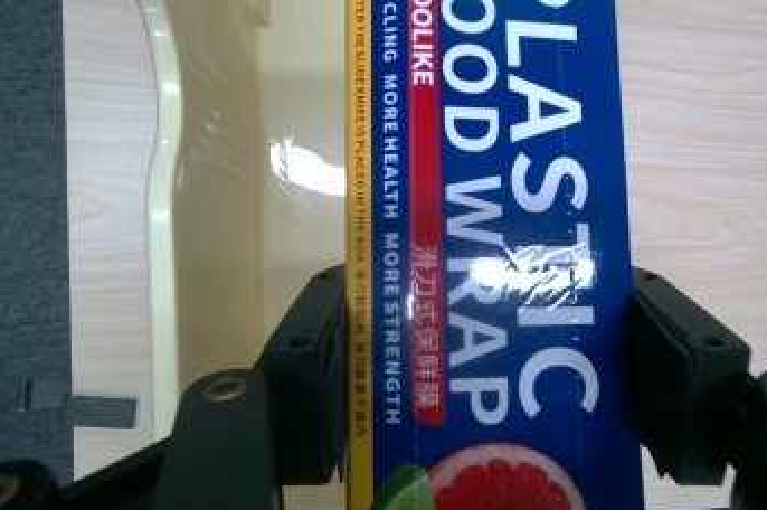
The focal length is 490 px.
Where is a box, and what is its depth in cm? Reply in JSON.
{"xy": [495, 446], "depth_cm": 8.3}
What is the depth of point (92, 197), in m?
0.319
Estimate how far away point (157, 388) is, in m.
0.189
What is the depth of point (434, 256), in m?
0.087
